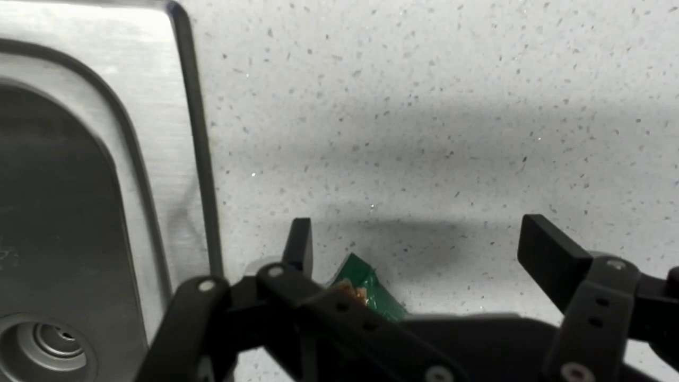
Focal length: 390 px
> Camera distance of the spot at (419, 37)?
0.185 m.
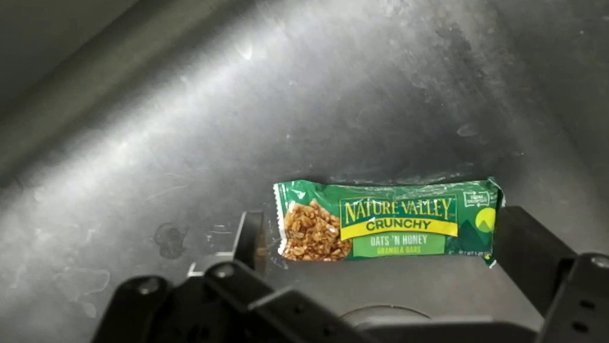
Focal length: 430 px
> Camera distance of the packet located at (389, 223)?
0.247 m.
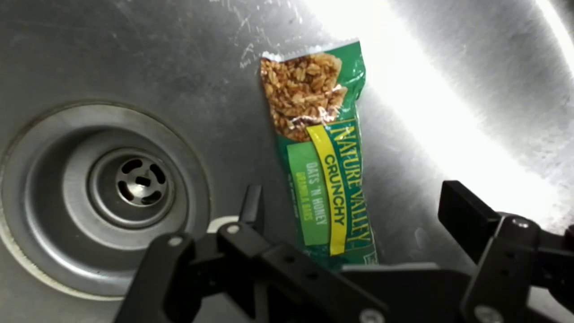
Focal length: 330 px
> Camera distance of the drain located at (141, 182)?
0.235 m.
